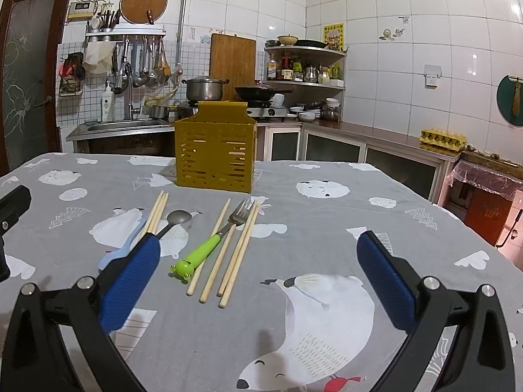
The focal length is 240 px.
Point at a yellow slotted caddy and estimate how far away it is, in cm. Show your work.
Position in the image: (216, 157)
Edge pixels: (174, 143), (255, 148)
Apparent span = √((255 - 174)² + (148 - 143)²) = 81 px
True span ≈ 15.6 cm
Depth = focal length · true span / apparent span = 240 · 15.6 / 81 = 46.2 cm
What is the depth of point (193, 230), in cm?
31.3
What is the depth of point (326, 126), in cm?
160.1
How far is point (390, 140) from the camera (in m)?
1.201
